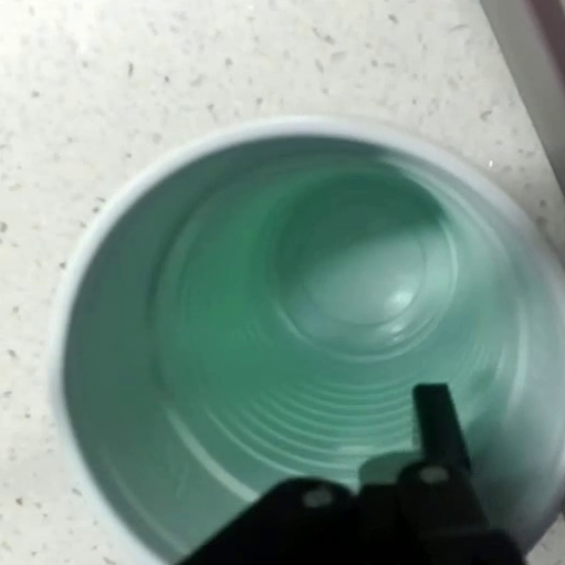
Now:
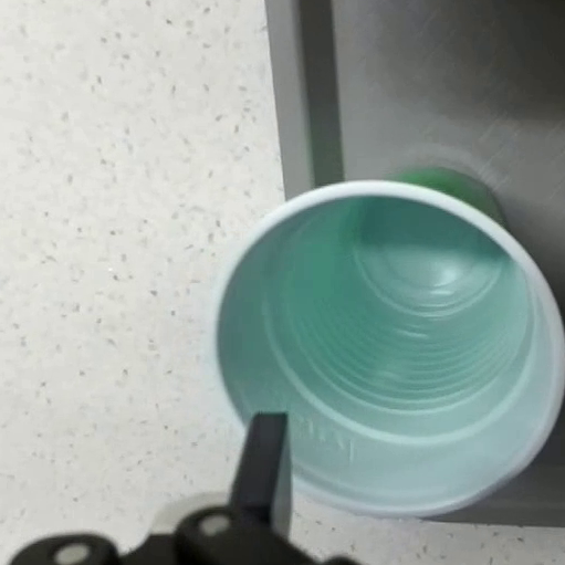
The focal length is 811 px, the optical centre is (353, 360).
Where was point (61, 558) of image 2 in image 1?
on the gripper
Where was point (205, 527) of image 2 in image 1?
on the gripper
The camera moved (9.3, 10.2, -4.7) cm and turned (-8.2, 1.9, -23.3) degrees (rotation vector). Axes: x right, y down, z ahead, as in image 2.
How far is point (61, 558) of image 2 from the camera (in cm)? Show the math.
In image 1: it moves with the camera, so can't triangulate
Depth by eye: about 10.6 cm
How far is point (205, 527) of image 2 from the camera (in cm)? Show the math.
In image 1: it moves with the camera, so can't triangulate
Depth by eye: about 11.5 cm
